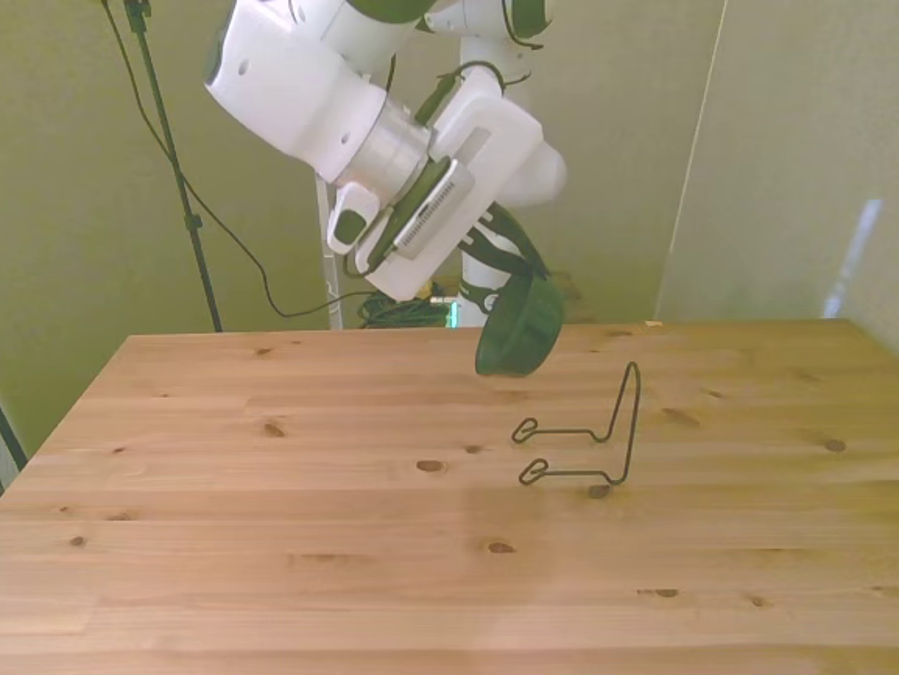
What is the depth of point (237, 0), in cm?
43.8
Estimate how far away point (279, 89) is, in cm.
44.7
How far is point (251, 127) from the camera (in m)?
0.478
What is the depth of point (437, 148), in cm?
50.3
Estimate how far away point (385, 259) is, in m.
0.563
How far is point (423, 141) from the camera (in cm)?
49.1
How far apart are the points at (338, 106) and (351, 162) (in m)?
0.041
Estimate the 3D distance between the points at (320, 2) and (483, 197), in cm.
19.6
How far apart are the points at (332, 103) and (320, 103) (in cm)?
1.0
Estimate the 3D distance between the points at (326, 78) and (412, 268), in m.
0.178
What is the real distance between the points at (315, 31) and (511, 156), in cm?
18.5
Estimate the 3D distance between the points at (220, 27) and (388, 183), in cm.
16.1
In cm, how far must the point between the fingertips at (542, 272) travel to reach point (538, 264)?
2.0
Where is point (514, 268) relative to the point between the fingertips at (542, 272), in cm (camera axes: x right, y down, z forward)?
-3.0, 0.0, -1.6
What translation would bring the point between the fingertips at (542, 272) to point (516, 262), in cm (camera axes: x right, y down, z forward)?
-3.0, -0.5, -2.0
